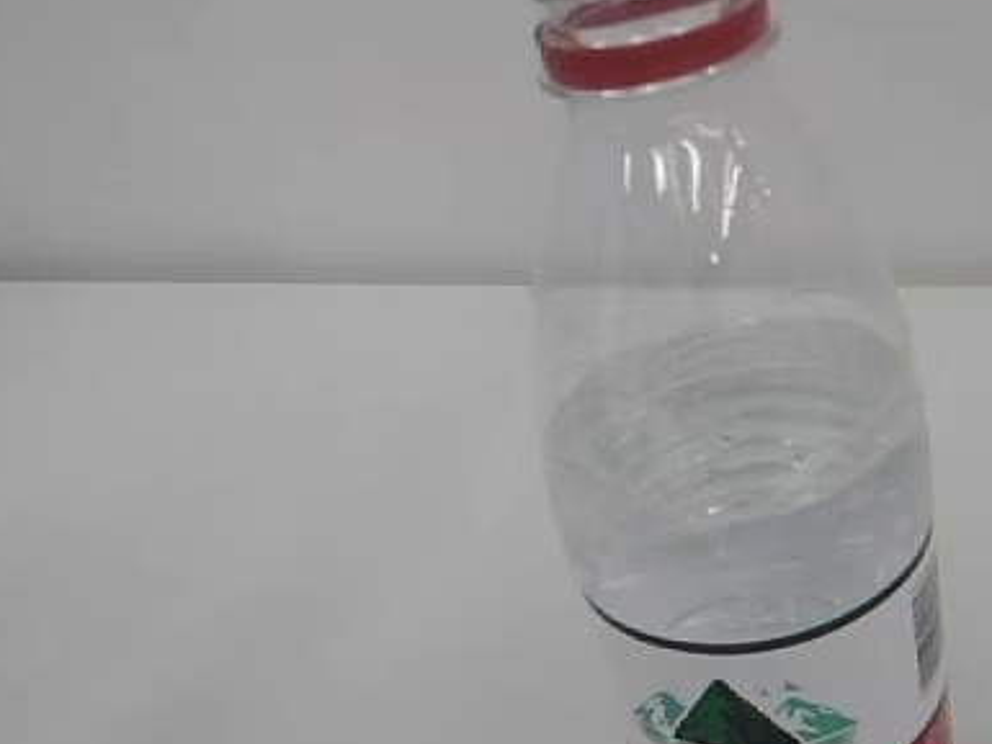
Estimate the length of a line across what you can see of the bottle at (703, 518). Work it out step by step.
True size ≈ 6.2 cm
Endpoints: (561, 531), (930, 500)
Apparent size = √((930 - 561)² + (531 - 500)²) = 370 px
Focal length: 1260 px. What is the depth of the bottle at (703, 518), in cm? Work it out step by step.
Depth = focal length × true size / apparent size = 1260 × 6.2 / 370 = 21.1 cm
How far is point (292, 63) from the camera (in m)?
0.582
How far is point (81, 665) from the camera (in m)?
0.445
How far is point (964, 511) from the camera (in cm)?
41.6
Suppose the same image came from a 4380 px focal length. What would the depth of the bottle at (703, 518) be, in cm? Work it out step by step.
Depth = focal length × true size / apparent size = 4380 × 6.2 / 370 = 73.4 cm
